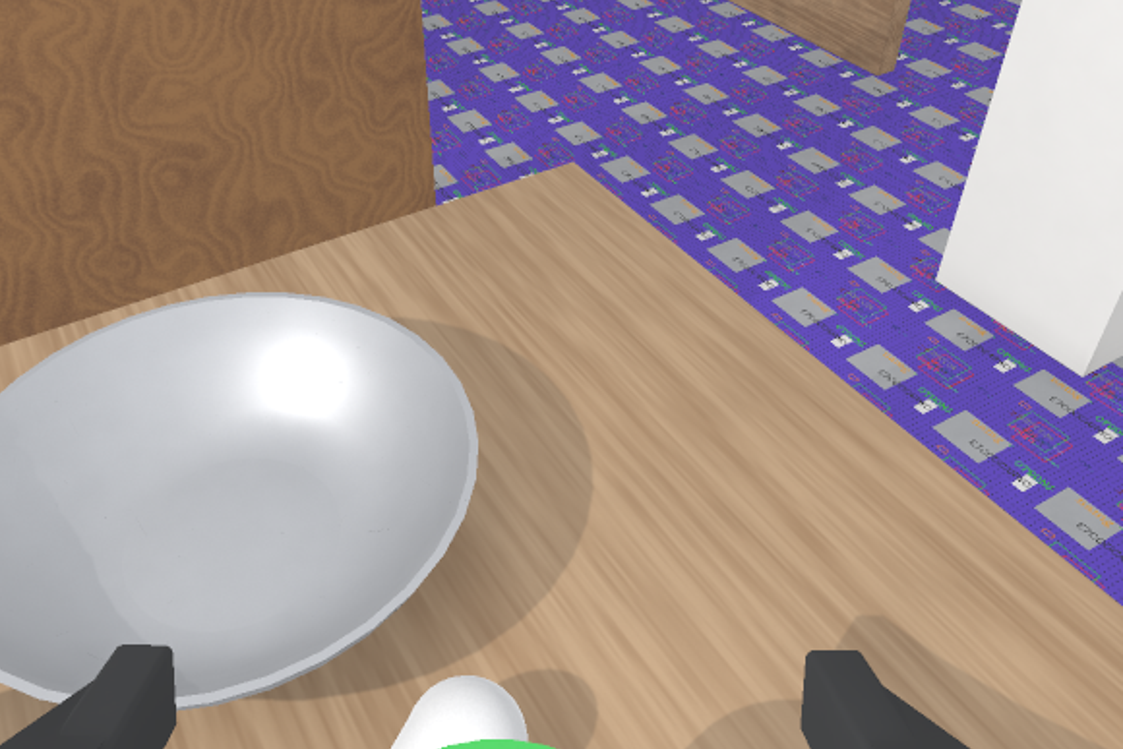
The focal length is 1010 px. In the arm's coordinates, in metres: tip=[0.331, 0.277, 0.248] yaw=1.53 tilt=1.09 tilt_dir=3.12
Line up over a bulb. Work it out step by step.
Bulb: pixel (457, 719)
Going straight down, the gripper lands: below the picture
Gap right in the picture ≈ -0.013 m
Gap up in the picture ≈ 0.067 m
Picture right, in the arm's axes = (cos(yaw), sin(yaw)) = (cos(1.53), sin(1.53)) = (0.041, 0.999)
Picture up, in the arm's axes = (-sin(yaw), cos(yaw)) = (-0.999, 0.041)
Move = gap right × picture right + gap up × picture up = -0.013 × (0.041, 0.999) + 0.067 × (-0.999, 0.041) = (-0.067, -0.010) m
New position = tip + move = (0.331, 0.277) + (-0.067, -0.010) = (0.264, 0.267) m
Distance to move = √((-0.067)² + (-0.010)²) = 0.068 m
Lined up to begin with (within 0.02 m)? 0.068 ≥ 0.02, so no
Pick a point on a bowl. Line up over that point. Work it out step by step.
Bowl: pixel (200, 496)
Going straight down, the gripper lands: below the picture
Gap right in the picture ≈ -0.116 m
Gap up in the picture ≈ 0.172 m
Picture right, in the arm's axes = (cos(yaw), sin(yaw)) = (cos(1.53), sin(1.53)) = (0.041, 0.999)
Picture up, in the arm's axes = (-sin(yaw), cos(yaw)) = (-0.999, 0.041)
Move = gap right × picture right + gap up × picture up = -0.116 × (0.041, 0.999) + 0.172 × (-0.999, 0.041) = (-0.177, -0.109) m
New position = tip + move = (0.331, 0.277) + (-0.177, -0.109) = (0.154, 0.168) m
Distance to move = √((-0.177)² + (-0.109)²) = 0.208 m
Lined up to begin with (within 0.02 m)? 0.208 ≥ 0.02, so no
